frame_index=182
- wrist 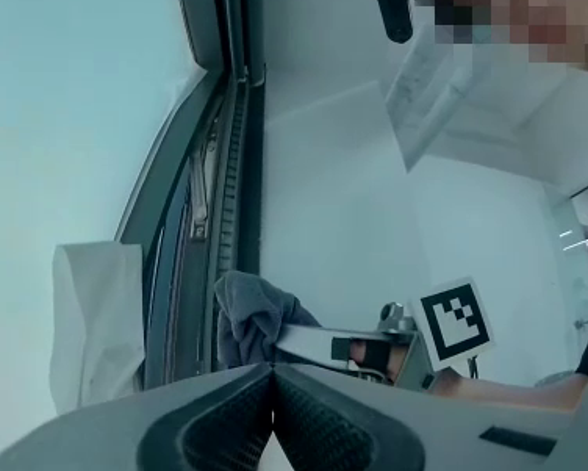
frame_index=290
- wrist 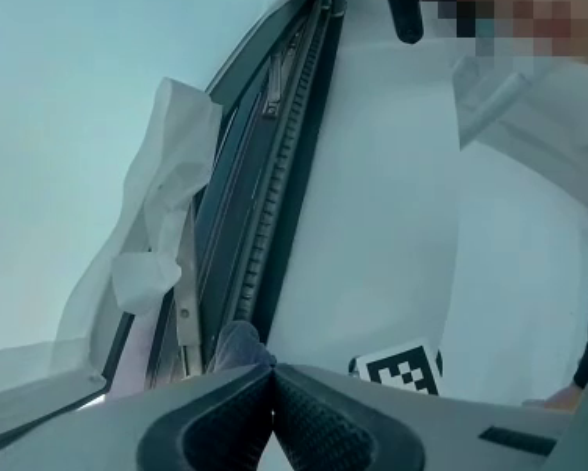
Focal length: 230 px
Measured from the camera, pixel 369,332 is 309 mm away.
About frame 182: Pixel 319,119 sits 427 mm from the camera.
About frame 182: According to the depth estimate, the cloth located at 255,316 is 200 mm from the camera.
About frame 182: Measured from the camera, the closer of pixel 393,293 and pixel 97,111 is pixel 97,111.
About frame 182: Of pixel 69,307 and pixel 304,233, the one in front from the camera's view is pixel 69,307.
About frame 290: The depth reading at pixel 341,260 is 332 mm.
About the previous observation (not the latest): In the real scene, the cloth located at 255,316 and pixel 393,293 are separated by 209 mm, point to point.
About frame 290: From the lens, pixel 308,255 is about 333 mm away.
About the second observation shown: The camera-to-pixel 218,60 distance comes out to 301 mm.
